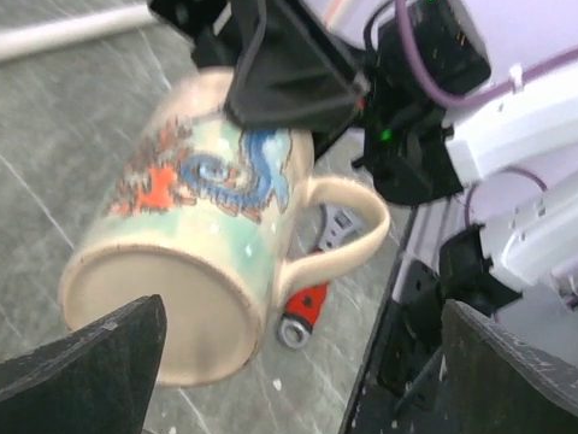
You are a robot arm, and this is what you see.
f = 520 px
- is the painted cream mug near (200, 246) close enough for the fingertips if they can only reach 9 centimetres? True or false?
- true
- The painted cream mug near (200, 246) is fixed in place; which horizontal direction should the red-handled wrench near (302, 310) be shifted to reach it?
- left
